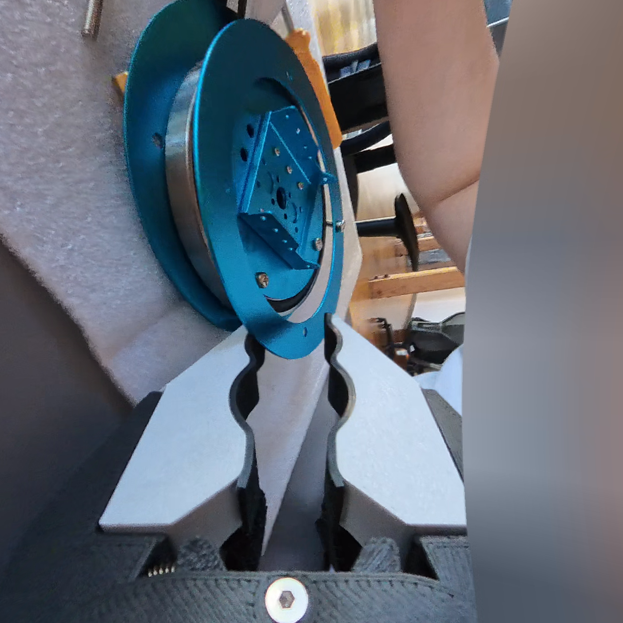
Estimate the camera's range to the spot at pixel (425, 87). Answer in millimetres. approximately 305 mm
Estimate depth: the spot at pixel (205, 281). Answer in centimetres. approximately 12.9 cm
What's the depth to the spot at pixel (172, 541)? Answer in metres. approximately 0.058 m
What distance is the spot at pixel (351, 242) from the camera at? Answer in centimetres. approximately 35.8 cm
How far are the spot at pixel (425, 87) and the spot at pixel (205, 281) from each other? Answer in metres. approximately 0.270 m
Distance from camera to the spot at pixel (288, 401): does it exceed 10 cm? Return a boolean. true
